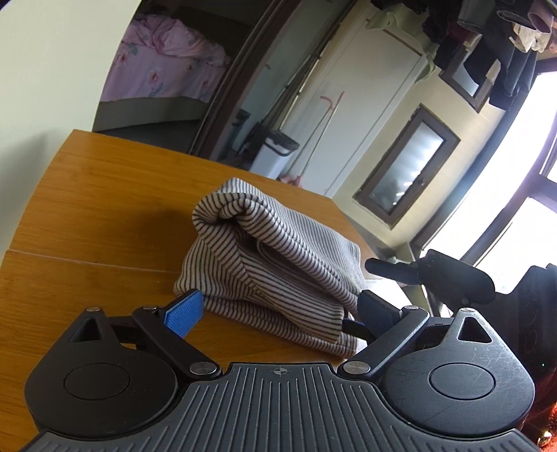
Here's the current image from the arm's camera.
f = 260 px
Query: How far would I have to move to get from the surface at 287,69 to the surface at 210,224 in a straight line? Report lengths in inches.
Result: 74.4 inches
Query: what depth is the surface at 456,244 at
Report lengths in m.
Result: 1.554 metres
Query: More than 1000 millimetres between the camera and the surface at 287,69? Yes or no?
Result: Yes
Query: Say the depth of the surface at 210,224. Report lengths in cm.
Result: 18.1 centimetres
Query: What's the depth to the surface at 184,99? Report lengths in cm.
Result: 161.0 centimetres
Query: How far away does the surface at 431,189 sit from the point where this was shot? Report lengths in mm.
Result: 1816 millimetres
